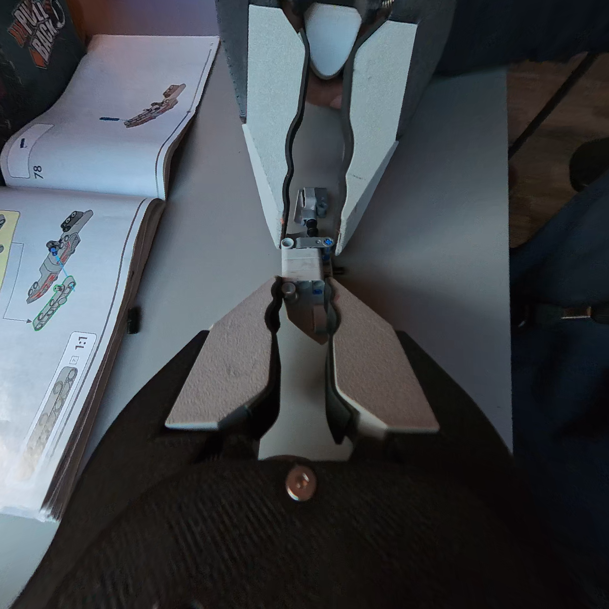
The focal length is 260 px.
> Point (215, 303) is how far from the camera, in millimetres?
Maybe 166 millimetres.
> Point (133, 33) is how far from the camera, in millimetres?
Maybe 255 millimetres.
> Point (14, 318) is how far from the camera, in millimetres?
Maybe 160 millimetres.
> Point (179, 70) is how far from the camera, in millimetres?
Maybe 235 millimetres.
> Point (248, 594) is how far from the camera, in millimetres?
Maybe 38 millimetres.
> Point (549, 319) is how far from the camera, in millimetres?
Maybe 187 millimetres.
